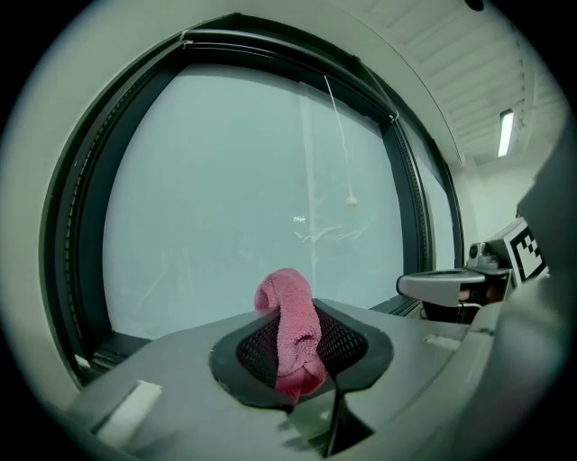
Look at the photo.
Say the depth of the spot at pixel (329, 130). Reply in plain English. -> Estimated at 33.4 centimetres.
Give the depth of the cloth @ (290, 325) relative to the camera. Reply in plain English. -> Looks like 8.6 centimetres.
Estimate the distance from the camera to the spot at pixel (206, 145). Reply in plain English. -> Close to 20.9 centimetres.
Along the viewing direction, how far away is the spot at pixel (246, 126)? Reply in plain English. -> Roughly 24.3 centimetres from the viewpoint.
